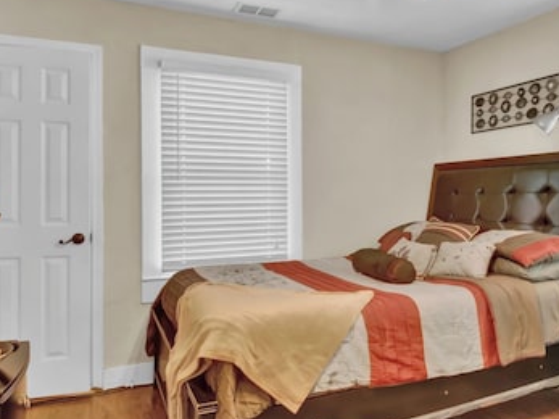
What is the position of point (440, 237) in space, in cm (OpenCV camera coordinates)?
(104, 18, 327)

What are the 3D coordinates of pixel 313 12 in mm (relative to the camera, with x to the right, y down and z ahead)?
(260, -1387, 3815)

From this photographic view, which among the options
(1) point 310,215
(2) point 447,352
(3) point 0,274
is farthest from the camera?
(1) point 310,215

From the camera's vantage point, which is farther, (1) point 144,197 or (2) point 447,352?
(1) point 144,197

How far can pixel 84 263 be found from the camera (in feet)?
12.0

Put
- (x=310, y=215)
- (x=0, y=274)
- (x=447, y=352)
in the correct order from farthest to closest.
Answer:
(x=310, y=215)
(x=0, y=274)
(x=447, y=352)

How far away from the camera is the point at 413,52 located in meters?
4.55

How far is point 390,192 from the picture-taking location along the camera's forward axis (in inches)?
176

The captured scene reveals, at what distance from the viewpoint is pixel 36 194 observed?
3.61 m

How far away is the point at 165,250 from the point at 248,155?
3.04ft

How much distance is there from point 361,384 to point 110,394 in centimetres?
212

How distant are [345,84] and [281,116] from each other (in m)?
0.63

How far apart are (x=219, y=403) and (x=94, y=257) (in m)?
2.04

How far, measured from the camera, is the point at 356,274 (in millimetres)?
3067

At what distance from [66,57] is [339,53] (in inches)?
76.8

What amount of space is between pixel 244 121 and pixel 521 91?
2067 millimetres

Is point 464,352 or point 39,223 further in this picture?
point 39,223

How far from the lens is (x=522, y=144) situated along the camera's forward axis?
11.9ft

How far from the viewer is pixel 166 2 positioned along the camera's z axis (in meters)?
3.78

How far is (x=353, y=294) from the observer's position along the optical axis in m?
2.35

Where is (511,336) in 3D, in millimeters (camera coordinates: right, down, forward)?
(1171, 639, 2468)

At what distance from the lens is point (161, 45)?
3889 mm
